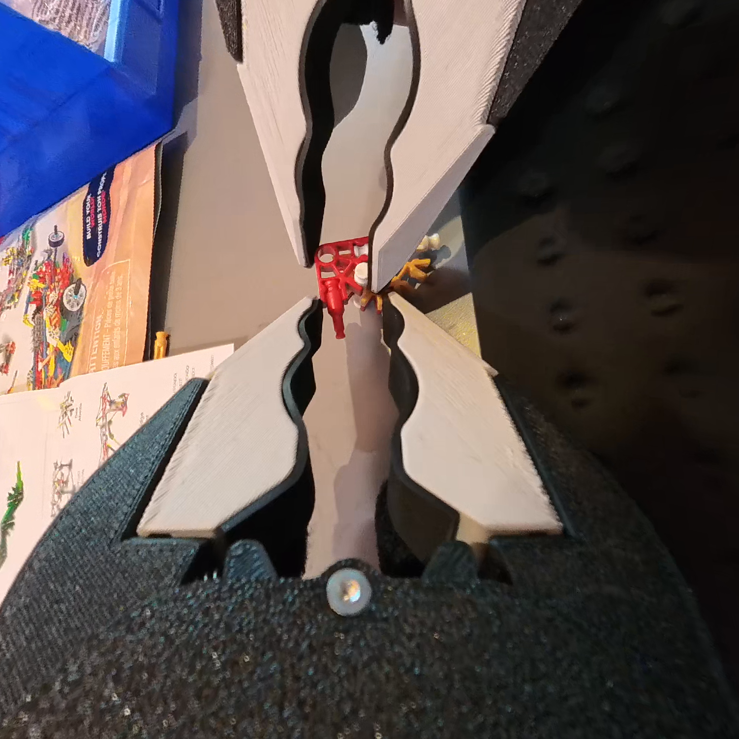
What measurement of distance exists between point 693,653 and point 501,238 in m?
0.110

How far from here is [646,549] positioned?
0.063 m

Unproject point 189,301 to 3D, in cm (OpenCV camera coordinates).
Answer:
(-10.4, -4.0, 22.2)

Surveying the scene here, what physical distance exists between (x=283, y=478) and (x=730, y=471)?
10.2 cm

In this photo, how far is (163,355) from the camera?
218 mm

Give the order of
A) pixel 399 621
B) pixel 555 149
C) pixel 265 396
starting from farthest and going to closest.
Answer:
1. pixel 555 149
2. pixel 265 396
3. pixel 399 621

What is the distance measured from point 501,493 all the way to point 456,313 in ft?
0.306

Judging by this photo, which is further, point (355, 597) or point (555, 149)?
point (555, 149)

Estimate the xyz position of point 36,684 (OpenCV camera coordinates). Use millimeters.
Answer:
(-39, 37, 49)

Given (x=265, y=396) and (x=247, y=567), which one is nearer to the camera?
(x=247, y=567)

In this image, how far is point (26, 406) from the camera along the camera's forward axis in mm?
243

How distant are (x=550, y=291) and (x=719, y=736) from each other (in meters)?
0.098

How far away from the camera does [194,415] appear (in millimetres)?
83

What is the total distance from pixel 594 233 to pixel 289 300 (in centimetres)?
12.9

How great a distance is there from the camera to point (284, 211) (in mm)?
128

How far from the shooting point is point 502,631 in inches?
2.00

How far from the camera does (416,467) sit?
7.4 centimetres

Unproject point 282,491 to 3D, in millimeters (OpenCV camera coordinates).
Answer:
(-15, 21, 69)

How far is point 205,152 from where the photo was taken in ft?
0.781

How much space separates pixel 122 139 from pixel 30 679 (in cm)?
31.9

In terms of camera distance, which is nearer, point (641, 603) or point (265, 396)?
point (641, 603)

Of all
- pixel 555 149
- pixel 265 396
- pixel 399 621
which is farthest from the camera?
pixel 555 149

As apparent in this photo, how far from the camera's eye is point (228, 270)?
8.34 inches
